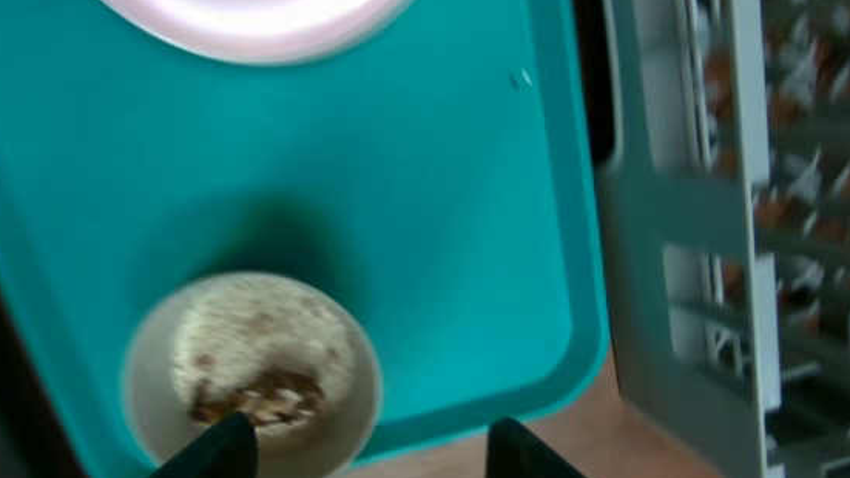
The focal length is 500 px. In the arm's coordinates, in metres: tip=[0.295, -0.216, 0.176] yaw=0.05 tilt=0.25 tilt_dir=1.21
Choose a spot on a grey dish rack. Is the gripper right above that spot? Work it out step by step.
Grey dish rack: at (733, 212)
Where the gripper would land: (338, 246)
Error right in the picture ≈ 0.146 m
Error up in the picture ≈ 0.032 m
Picture right, in the arm's axes = (cos(yaw), sin(yaw)) = (cos(0.05), sin(0.05)) = (0.999, 0.050)
Picture up, in the arm's axes = (-sin(yaw), cos(yaw)) = (-0.050, 0.999)
Move = error right · picture right + error up · picture up = 0.146 · (0.999, 0.050) + 0.032 · (-0.050, 0.999) = (0.144, 0.039) m
Target = tip + move = (0.295, -0.216) + (0.144, 0.039) = (0.439, -0.177) m
Distance to move = √(0.144² + 0.039²) = 0.149 m
Lined up (within 0.02 m)? 0.149 ≥ 0.02, so no
